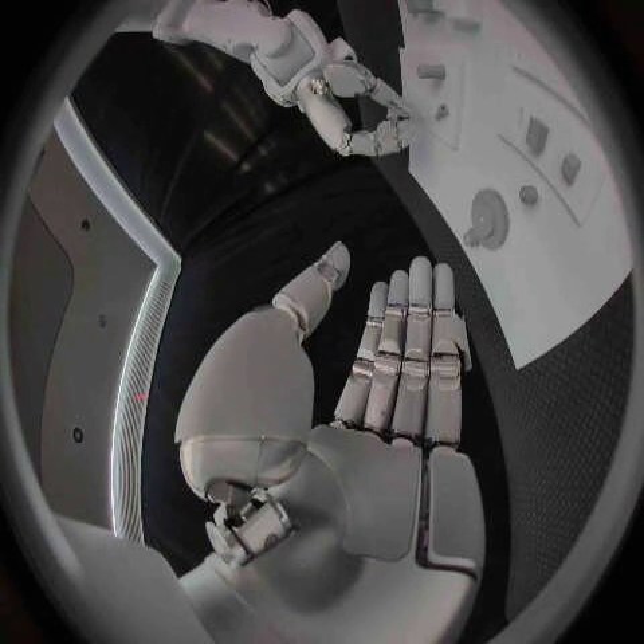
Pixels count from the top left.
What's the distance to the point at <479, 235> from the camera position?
178 mm
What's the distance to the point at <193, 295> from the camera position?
1436 mm
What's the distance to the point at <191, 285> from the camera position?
1518 mm
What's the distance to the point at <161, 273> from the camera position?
1522 mm
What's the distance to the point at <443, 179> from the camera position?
240 mm
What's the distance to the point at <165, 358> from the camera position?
1320 mm
